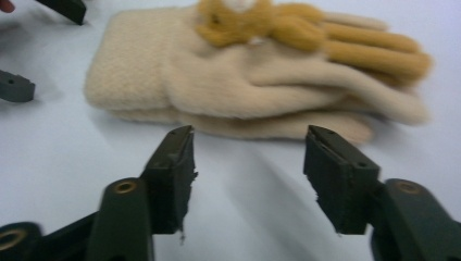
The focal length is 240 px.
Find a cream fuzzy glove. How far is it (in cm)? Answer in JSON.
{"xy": [245, 90], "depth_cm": 11.8}
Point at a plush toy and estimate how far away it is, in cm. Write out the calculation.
Pixel: (379, 51)
Edges: (198, 11), (430, 63)
Apparent span = sqrt((430 - 198)^2 + (63 - 11)^2) = 238 px
Actual span ≈ 13.2 cm
Depth = focal length * actual span / apparent span = 240 * 13.2 / 238 = 13.3 cm
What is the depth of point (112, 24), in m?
0.150
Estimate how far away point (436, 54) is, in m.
0.178
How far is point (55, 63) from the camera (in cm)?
19.5
